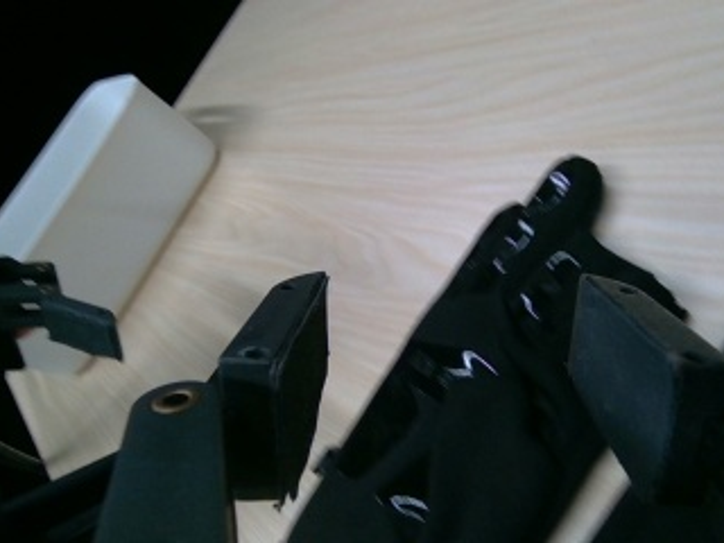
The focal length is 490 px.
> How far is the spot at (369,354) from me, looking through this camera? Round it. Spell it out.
Ten inches.
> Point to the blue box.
No blue box visible.
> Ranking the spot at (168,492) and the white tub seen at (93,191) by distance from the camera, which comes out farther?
The white tub seen at (93,191).
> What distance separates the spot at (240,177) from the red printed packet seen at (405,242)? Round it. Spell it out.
Not in this picture.
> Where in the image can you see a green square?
Not found.
